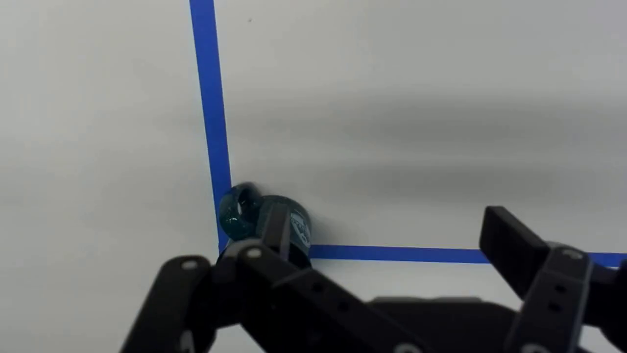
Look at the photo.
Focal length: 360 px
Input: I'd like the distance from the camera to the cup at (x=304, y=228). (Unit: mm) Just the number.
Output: 417
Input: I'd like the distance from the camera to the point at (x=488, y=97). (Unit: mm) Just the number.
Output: 384
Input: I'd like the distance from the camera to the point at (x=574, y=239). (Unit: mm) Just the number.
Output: 462
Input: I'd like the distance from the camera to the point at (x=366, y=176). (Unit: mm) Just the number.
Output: 432
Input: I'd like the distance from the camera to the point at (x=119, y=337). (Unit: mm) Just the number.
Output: 574
